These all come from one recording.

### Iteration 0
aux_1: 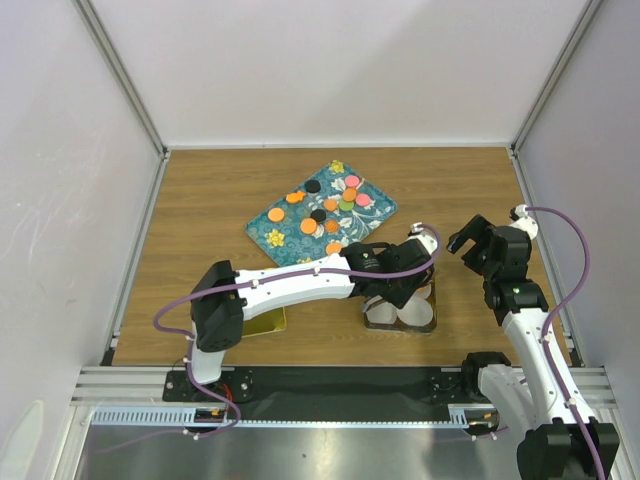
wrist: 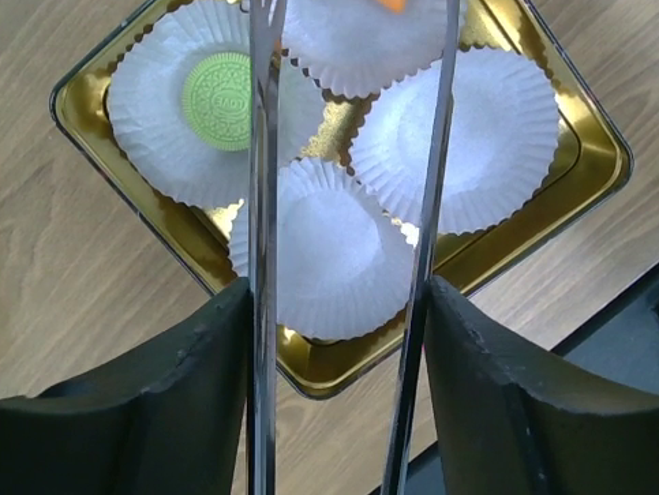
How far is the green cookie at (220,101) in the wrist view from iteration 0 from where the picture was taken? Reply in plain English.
The scene depth at the green cookie at (220,101) in the wrist view from iteration 0 is 23.8 cm.

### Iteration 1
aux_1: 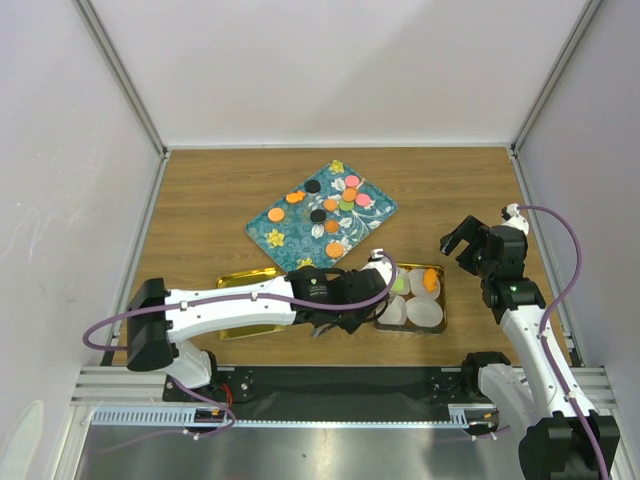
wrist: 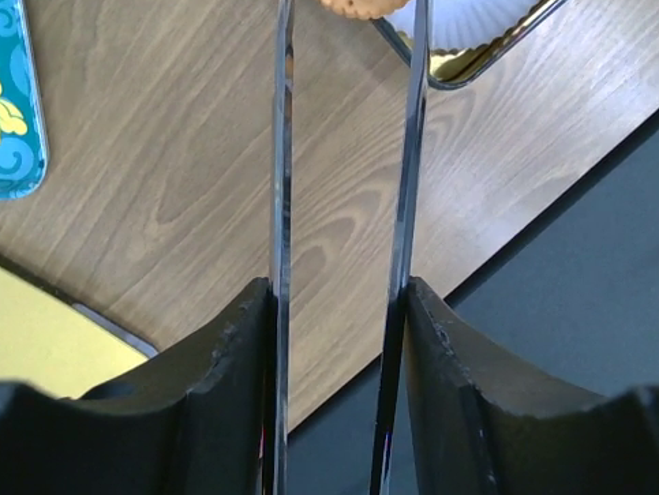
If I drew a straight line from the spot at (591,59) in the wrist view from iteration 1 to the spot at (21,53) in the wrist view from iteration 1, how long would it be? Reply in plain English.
The estimated distance from the spot at (21,53) in the wrist view from iteration 1 to the spot at (591,59) in the wrist view from iteration 1 is 27.7 cm.
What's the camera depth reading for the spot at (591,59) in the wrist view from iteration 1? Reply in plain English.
Measured from the camera, the spot at (591,59) in the wrist view from iteration 1 is 24.2 cm away.

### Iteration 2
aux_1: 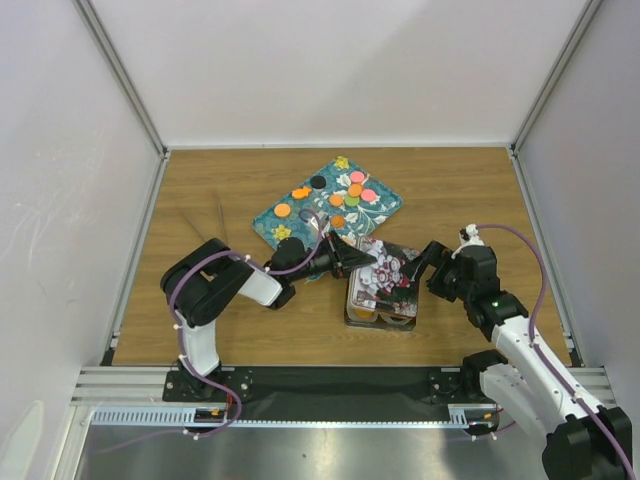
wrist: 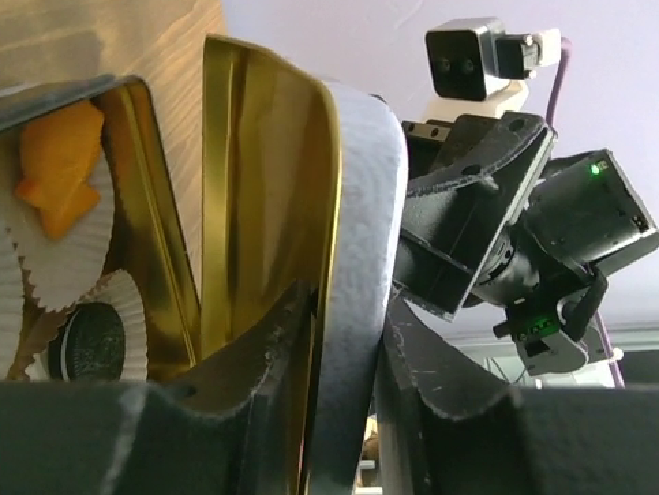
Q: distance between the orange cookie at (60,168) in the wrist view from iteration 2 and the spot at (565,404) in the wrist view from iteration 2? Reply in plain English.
A string stretched from the orange cookie at (60,168) in the wrist view from iteration 2 to the spot at (565,404) in the wrist view from iteration 2 would measure 22.2 cm.
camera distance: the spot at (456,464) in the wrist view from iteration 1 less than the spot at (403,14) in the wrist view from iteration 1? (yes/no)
yes
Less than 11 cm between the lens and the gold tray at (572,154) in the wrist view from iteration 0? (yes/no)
no
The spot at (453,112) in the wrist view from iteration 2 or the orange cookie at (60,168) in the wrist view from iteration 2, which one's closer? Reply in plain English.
Depth-wise, of the orange cookie at (60,168) in the wrist view from iteration 2 and the spot at (453,112) in the wrist view from iteration 2, the nearer is the orange cookie at (60,168) in the wrist view from iteration 2.
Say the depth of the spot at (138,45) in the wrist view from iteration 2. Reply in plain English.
The photo places the spot at (138,45) in the wrist view from iteration 2 at a depth of 34.6 cm.
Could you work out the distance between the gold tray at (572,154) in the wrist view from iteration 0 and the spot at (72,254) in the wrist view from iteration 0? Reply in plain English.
The spot at (72,254) in the wrist view from iteration 0 lies at a distance from the gold tray at (572,154) in the wrist view from iteration 0 of about 24.9 cm.
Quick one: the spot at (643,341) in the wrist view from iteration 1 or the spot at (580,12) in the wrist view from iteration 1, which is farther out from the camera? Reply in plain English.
Comparing how far the spot at (580,12) in the wrist view from iteration 1 and the spot at (643,341) in the wrist view from iteration 1 are from the camera, the farther is the spot at (643,341) in the wrist view from iteration 1.
